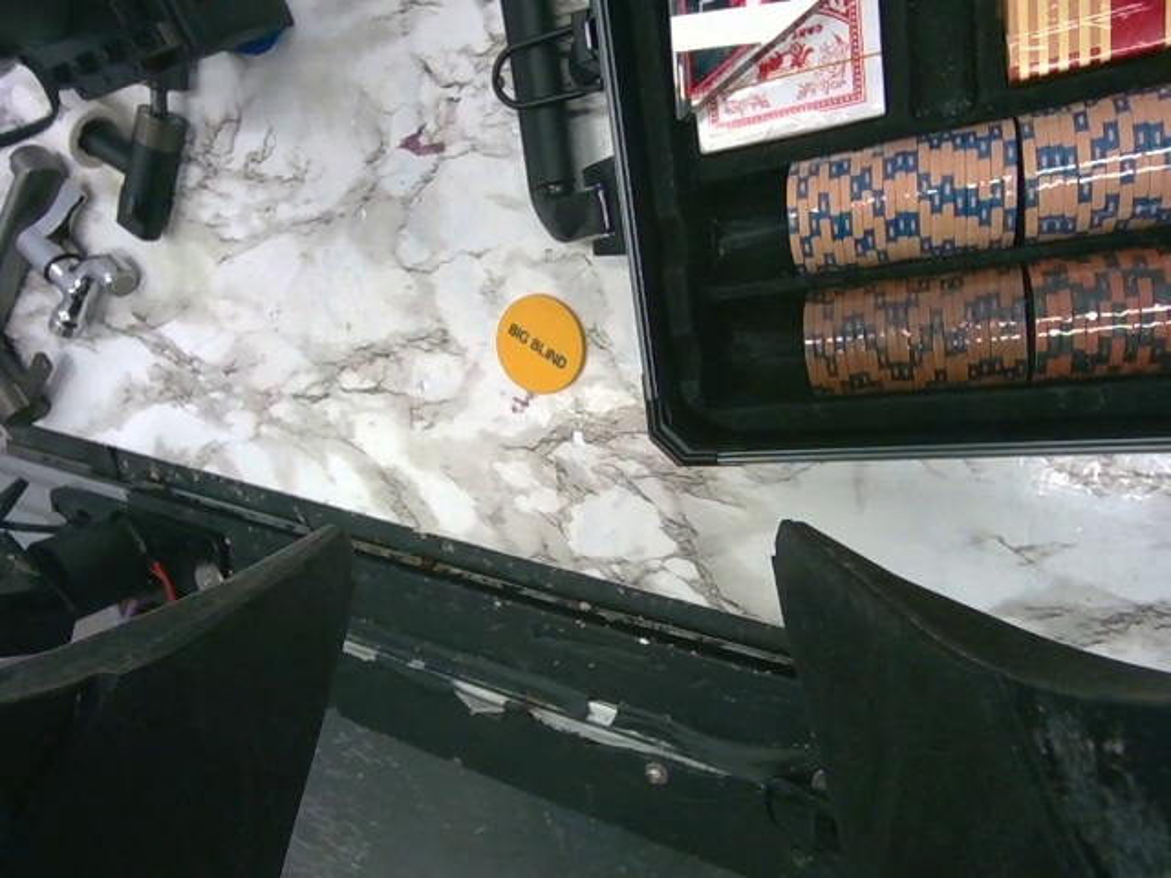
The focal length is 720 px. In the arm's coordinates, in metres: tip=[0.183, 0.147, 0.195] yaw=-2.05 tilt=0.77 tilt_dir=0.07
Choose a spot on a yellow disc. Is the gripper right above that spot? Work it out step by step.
Yellow disc: at (538, 333)
Spot straight below the gripper: (747, 413)
Error right in the image ≈ -0.111 m
Error up in the image ≈ 0.026 m
Image right, in the arm's axes = (cos(yaw), sin(yaw)) = (cos(-2.05), sin(-2.05)) = (-0.461, -0.887)
Image up, in the arm's axes = (-sin(yaw), cos(yaw)) = (0.887, -0.461)
Move = error right · image right + error up · image up = -0.111 · (-0.461, -0.887) + 0.026 · (0.887, -0.461) = (0.074, 0.086) m
New position = tip + move = (0.183, 0.147) + (0.074, 0.086) = (0.257, 0.233) m
Length of the move = √(0.074² + 0.086²) = 0.113 m
Lined up (within 0.02 m)? 0.113 ≥ 0.02, so no
